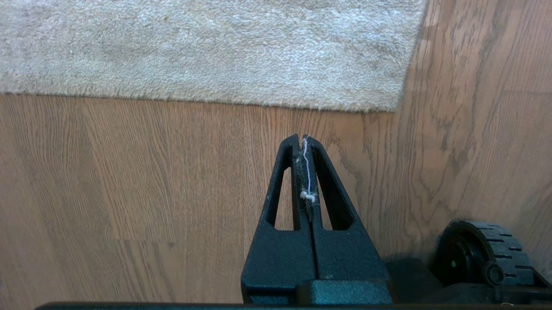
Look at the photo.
(1) Give me the range from the camera to the black base wheel at 478,254.
1) 0.123 metres
2) 0.424 metres
3) 0.228 metres
Solution: 2) 0.424 metres
(2) The black base wheel at 478,254 from point 103,254, distance?
1) 0.396 metres
2) 0.684 metres
Solution: 2) 0.684 metres
(3) the camera and point 318,21 less than 0.6 metres apart?
1) No
2) Yes
Solution: 2) Yes
(4) Is point 490,191 less than 0.7 metres from the camera?
1) Yes
2) No
Solution: 1) Yes
